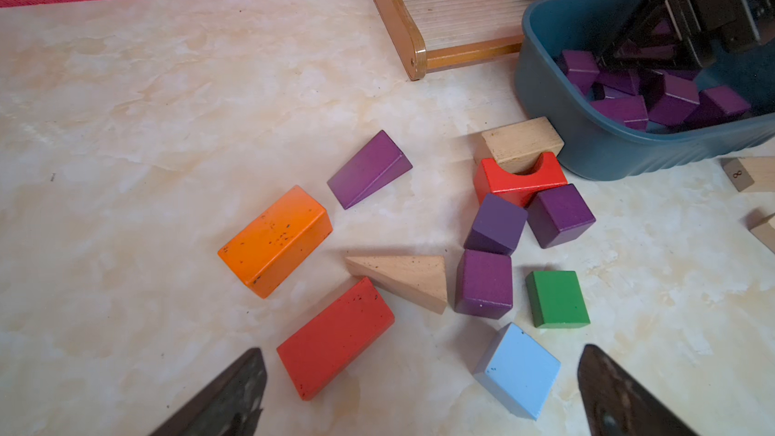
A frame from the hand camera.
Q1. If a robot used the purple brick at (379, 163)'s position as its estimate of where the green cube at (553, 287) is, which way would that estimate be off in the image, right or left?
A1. left

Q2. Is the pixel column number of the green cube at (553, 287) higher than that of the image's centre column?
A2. yes

